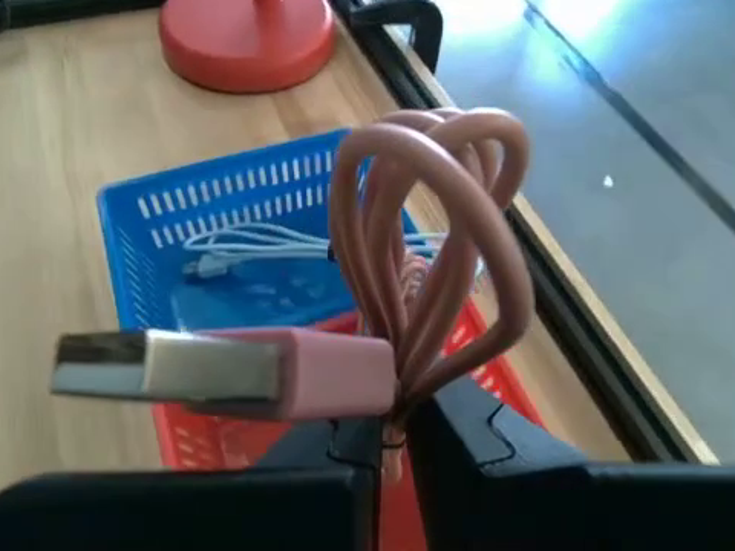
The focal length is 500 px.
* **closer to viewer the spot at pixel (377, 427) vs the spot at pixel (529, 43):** the spot at pixel (377, 427)
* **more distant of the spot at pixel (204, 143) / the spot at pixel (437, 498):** the spot at pixel (204, 143)
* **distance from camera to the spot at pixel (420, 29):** 44.1 cm
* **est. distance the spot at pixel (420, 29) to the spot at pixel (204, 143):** 21.9 cm
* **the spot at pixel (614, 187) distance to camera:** 159.7 cm
